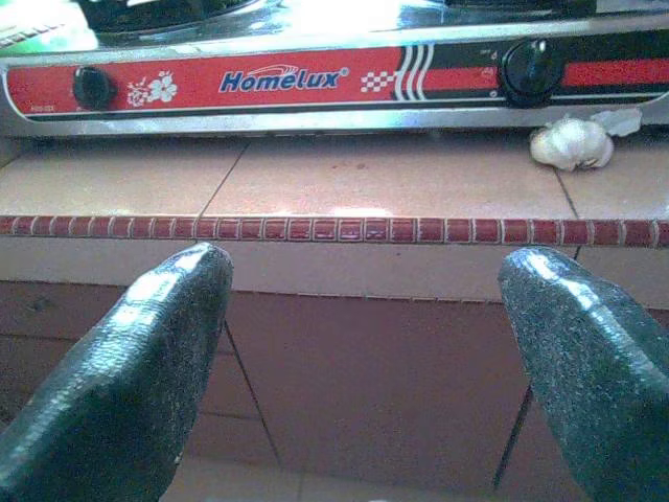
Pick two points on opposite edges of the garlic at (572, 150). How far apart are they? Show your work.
Actual span ~ 3.8 cm
Opposite edges: (572, 118), (572, 169)
Span in the image = 169 - 118 = 51 px
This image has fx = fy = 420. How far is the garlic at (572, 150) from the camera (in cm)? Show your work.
Distance = focal length * actual span / span in the image = 420 * 3.8 / 51 = 31.3 cm
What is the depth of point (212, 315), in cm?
8.9
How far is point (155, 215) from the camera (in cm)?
34.8
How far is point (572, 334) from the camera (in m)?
0.072
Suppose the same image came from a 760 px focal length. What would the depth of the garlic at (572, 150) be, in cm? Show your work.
Distance = focal length * actual span / span in the image = 760 * 3.8 / 51 = 56.6 cm
